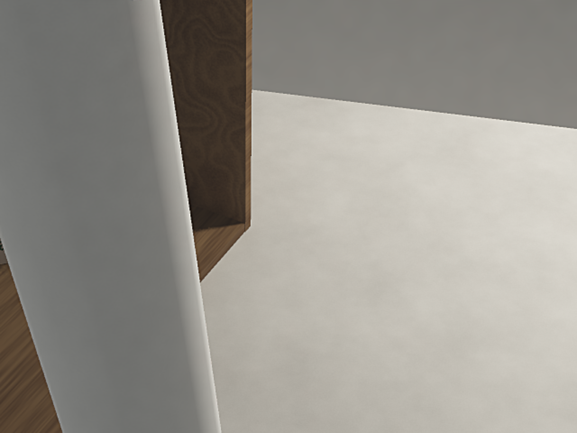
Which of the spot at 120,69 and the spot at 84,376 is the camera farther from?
Depth comparison of the spot at 120,69 and the spot at 84,376: the farther is the spot at 84,376.
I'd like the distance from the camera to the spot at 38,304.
The spot at 38,304 appears at a camera distance of 349mm.
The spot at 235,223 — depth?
The spot at 235,223 has a depth from the camera of 1071mm.
